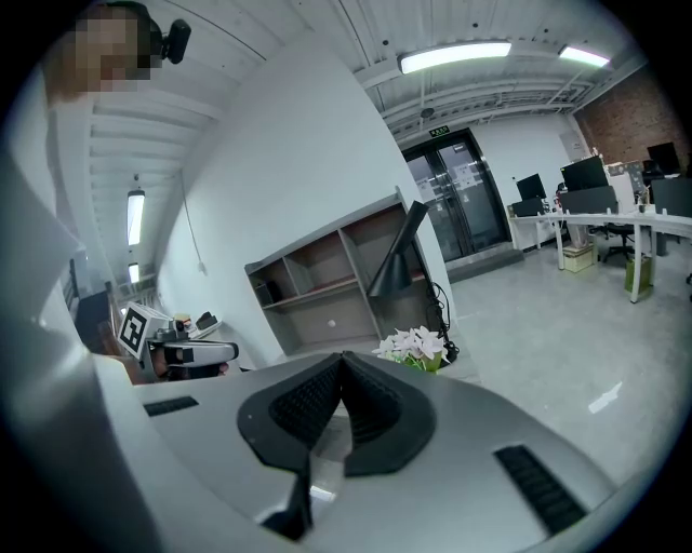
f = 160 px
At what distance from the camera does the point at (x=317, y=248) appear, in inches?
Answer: about 32 inches
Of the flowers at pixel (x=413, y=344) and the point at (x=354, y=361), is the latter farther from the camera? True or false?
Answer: false
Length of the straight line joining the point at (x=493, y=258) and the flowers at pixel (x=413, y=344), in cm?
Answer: about 322 centimeters
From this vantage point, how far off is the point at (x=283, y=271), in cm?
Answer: about 92 centimeters
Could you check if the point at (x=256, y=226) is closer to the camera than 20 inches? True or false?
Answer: false
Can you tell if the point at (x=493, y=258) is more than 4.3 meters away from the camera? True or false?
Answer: false
